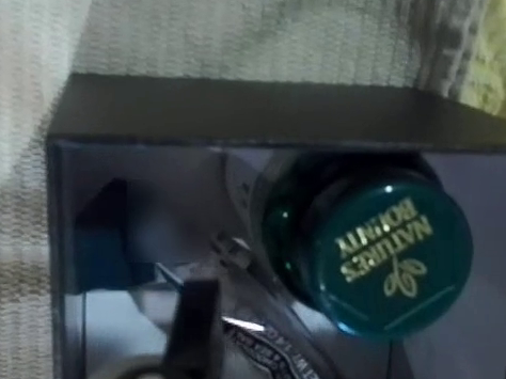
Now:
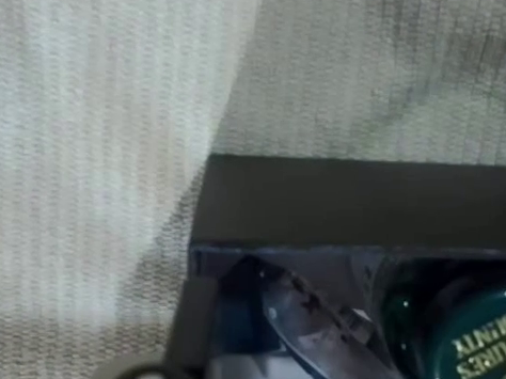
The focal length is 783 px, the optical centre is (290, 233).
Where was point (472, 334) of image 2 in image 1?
[355, 232]
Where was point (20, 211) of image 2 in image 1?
out of view
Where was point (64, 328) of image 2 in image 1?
out of view
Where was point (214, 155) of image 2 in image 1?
[75, 74]
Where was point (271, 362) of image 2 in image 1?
[148, 295]
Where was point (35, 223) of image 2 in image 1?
out of view
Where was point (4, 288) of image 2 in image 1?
out of view
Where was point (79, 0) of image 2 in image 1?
out of view
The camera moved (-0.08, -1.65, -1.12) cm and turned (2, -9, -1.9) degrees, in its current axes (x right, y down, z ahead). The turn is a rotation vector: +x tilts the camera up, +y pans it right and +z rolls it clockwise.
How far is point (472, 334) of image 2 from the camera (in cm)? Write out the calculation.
Same point in image 1: (355, 232)
Lens distortion: small
Corrected for the turn = (355, 232) rotated by (-2, 9, 1.9) degrees = (481, 264)
Shift in y = 264 - 334 = -70 px
Pixels from centre = 264 - 233 = 31 px
Depth = (focal length × move down - pixels from centre × move ahead) / shift = (783 × (-1.65) - 31 × (-1.12)) / (-70) = (-1291.95 - (-34.72)) / (-70) = -1257.23 / (-70) = 18.0 cm
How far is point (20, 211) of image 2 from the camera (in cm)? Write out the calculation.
Same point in image 1: out of view, so can't triangulate
Depth by eye ≈ 27.2 cm
